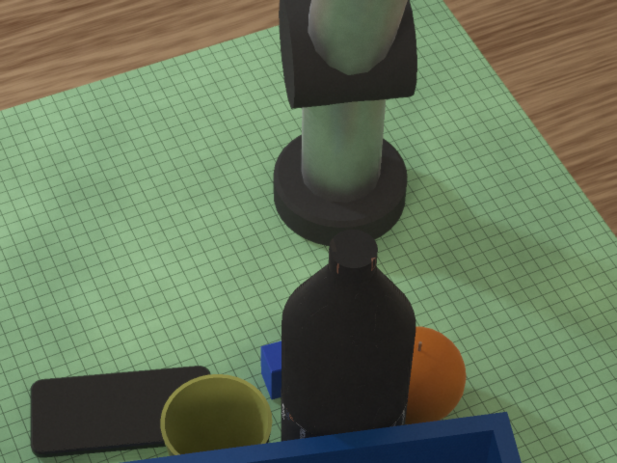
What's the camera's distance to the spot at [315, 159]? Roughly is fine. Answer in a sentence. Relative to the camera, the spot at [315, 159] sits at a depth of 1.3 metres.
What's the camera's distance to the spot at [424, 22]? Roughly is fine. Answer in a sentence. Relative to the camera, the spot at [424, 22] sits at a depth of 1.5 metres.
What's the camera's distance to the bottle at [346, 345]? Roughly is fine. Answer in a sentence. Relative to the camera, the bottle at [346, 345] sits at a depth of 1.0 metres.
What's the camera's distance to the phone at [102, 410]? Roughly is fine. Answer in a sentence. Relative to the camera, the phone at [102, 410] sits at a depth of 1.2 metres.
